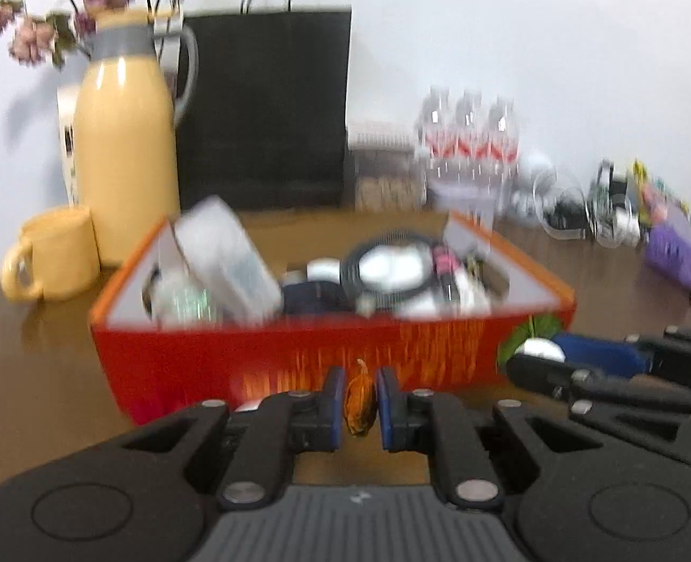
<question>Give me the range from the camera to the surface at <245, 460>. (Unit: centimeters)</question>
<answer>7.0 centimetres</answer>
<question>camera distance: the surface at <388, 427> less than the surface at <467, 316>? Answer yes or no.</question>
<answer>yes</answer>
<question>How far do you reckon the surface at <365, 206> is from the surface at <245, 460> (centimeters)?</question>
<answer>54.3 centimetres</answer>
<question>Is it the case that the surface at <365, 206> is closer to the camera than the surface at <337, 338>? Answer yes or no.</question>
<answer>no</answer>
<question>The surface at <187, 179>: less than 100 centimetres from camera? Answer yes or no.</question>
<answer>yes</answer>
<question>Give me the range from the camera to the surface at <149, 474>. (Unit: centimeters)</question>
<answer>6.0 centimetres</answer>
